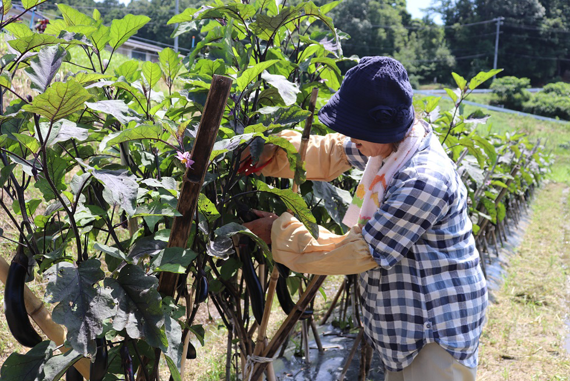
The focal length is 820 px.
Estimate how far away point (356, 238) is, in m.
2.391
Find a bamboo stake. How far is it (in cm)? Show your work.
Pixel: (196, 173)
Edges: (164, 293), (222, 76)
Size in pixels = sqrt((222 - 164)^2 + (293 - 76)^2) = 225 px
Actual size: about 54.6 cm
Depth = focal length * actual size / size in pixels = 820 * 54.6 / 225 = 199.0 cm
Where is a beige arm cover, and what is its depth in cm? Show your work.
Pixel: (319, 249)
Edges: (271, 238), (377, 263)
Size in pixels = sqrt((377 - 271)^2 + (263 - 238)^2) = 109 px
Actual size: about 31.7 cm
Depth = focal length * actual size / size in pixels = 820 * 31.7 / 109 = 238.5 cm
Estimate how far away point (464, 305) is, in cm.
246.8
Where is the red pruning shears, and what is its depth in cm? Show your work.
Pixel: (250, 167)
Edges: (237, 170), (272, 159)
Size in pixels = sqrt((272 - 237)^2 + (170 - 159)^2) = 37 px
Actual size: about 10.8 cm
Depth = focal length * actual size / size in pixels = 820 * 10.8 / 37 = 239.4 cm
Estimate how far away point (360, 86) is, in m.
2.328
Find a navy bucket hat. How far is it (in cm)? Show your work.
Pixel: (372, 101)
Edges: (332, 129), (407, 78)
Size in pixels = sqrt((407 - 332)^2 + (129 - 78)^2) = 91 px
Actual size: about 25.9 cm
Depth = focal length * actual size / size in pixels = 820 * 25.9 / 91 = 233.4 cm
